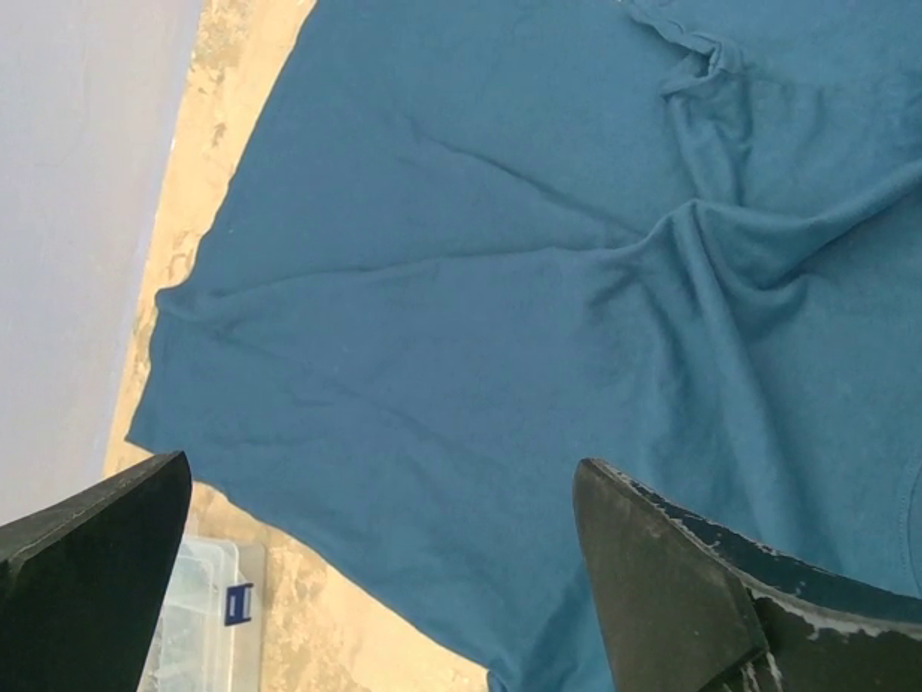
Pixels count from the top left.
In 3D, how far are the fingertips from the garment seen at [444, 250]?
about 0.304m

